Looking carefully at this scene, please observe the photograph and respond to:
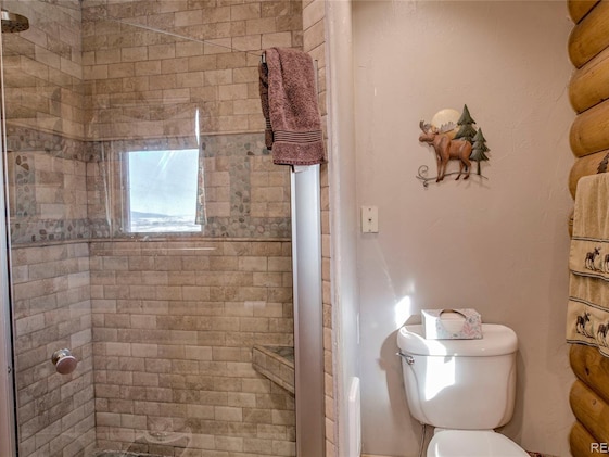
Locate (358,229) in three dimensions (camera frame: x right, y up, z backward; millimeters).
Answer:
(258, -5, -1958)

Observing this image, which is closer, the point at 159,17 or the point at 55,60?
the point at 55,60

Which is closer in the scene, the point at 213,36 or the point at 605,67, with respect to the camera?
the point at 605,67

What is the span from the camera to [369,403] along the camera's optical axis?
1.99m

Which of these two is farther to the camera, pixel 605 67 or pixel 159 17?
pixel 159 17

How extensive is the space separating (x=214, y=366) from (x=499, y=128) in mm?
1630

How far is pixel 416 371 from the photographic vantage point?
69.6 inches

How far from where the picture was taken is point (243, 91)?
166 centimetres

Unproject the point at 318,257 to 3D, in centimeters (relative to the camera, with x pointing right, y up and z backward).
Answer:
(5, -10, -138)

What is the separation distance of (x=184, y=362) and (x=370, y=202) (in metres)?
1.09

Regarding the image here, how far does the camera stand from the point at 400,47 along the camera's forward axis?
1905mm

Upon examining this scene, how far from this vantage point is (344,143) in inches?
62.9

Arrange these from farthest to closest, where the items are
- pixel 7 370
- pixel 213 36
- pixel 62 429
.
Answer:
pixel 213 36, pixel 62 429, pixel 7 370

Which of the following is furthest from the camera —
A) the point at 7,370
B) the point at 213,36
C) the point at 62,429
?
the point at 213,36

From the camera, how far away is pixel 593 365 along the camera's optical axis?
5.36 ft

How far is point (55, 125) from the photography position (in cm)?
163

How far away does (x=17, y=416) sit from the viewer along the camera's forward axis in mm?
1376

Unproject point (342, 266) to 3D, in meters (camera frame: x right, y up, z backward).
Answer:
(0.13, -0.13, -1.44)

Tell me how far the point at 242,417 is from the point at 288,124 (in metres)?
1.22

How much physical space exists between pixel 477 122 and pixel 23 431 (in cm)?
212

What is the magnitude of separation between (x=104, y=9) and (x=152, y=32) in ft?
1.22

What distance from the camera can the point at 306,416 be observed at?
1.39 meters

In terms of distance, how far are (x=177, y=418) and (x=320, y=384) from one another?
0.74 metres
